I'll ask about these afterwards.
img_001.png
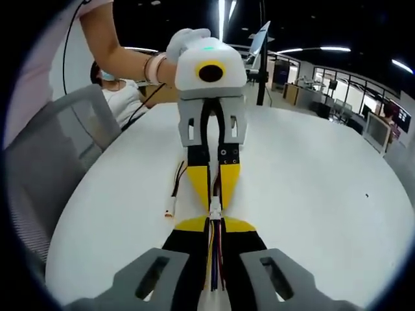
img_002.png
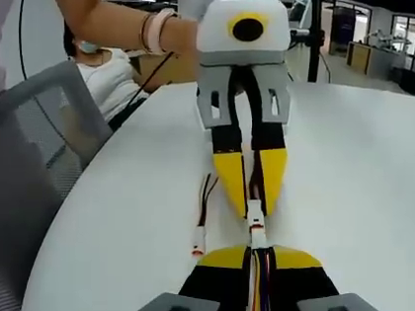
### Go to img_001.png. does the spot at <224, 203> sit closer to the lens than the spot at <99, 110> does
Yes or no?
Yes

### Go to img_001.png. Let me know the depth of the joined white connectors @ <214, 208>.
About 129 millimetres

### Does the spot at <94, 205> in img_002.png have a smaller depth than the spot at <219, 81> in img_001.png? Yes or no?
No

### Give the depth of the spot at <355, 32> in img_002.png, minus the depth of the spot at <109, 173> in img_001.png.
3572 millimetres

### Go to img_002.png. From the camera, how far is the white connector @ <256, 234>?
About 127 millimetres

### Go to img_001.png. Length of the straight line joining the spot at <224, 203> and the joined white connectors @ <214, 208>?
About 11 millimetres

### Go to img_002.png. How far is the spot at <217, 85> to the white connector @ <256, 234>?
About 120 millimetres

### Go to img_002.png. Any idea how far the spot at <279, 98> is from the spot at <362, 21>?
About 6354 millimetres

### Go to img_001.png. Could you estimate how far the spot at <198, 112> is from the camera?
About 150 millimetres

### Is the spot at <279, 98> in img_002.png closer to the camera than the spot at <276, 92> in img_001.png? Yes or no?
Yes

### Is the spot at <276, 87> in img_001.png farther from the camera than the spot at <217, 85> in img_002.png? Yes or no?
Yes

